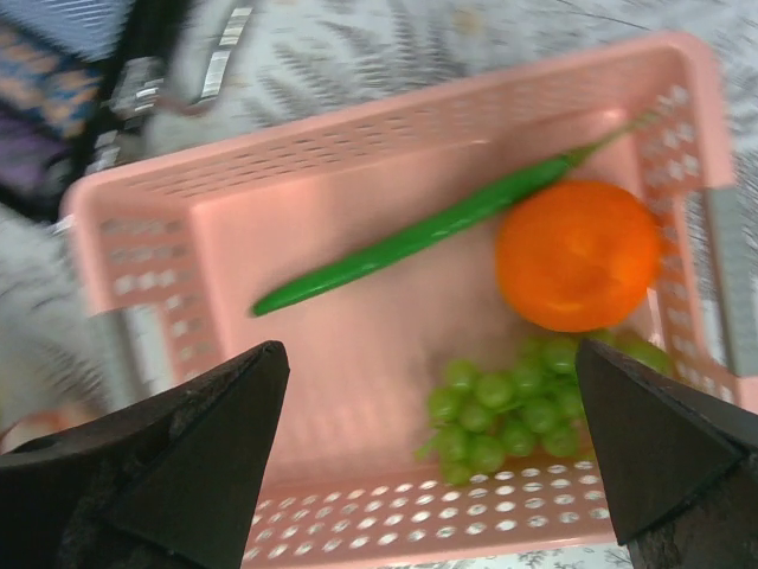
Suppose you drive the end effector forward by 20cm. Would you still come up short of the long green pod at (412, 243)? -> no
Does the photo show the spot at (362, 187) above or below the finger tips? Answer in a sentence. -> The spot at (362, 187) appears above the finger tips in the photo.
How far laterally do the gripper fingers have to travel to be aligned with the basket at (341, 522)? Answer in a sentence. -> The TCP must translate sideways to align with the basket at (341, 522), by 4.9cm left.
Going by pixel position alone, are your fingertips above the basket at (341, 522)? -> Yes.
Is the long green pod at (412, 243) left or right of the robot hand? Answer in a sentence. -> Aligning the TCP with the long green pod at (412, 243) requires a shift to the left.
